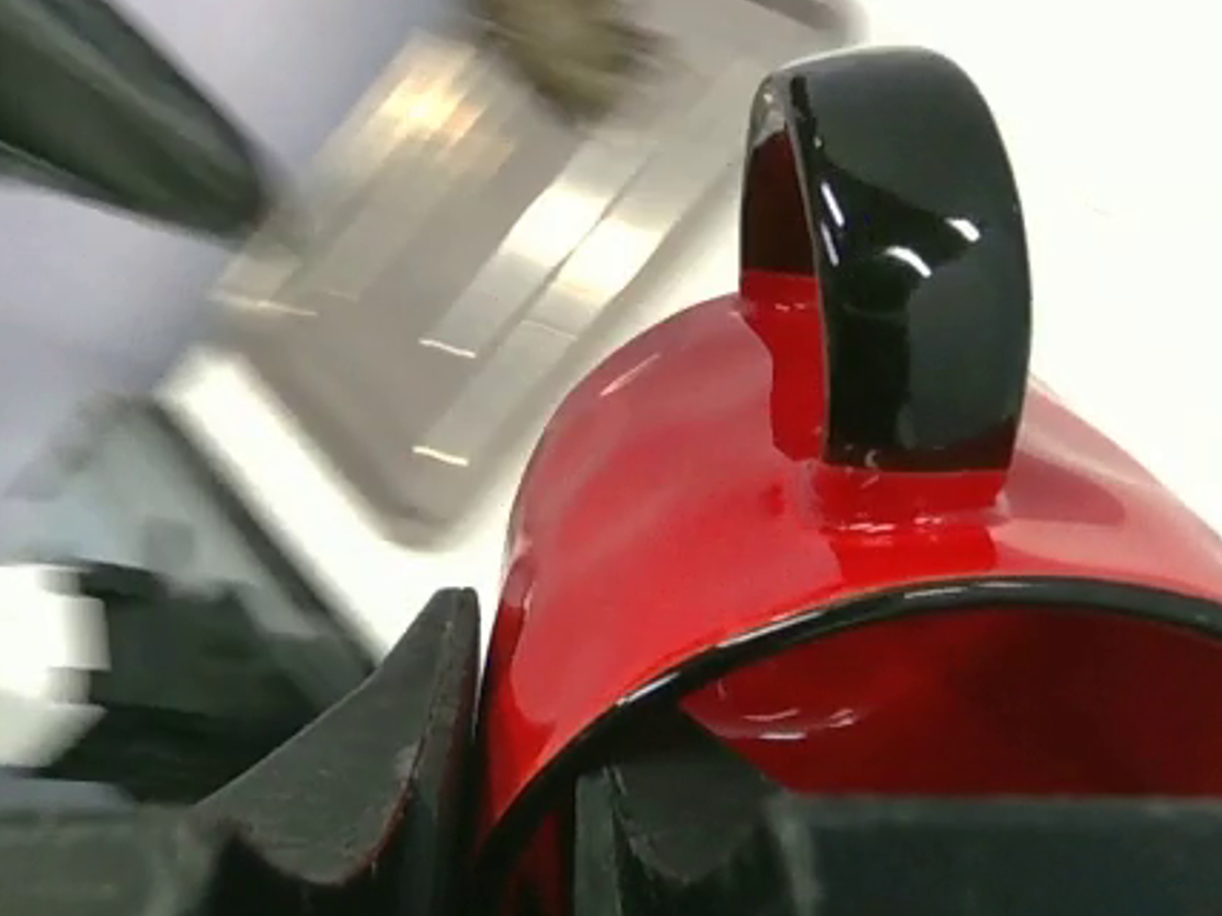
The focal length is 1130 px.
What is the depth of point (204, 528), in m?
0.640
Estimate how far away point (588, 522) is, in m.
0.117
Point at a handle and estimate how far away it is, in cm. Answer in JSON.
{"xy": [877, 198], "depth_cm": 8.0}
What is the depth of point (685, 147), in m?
0.557
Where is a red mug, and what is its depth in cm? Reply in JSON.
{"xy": [814, 525], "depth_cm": 9.1}
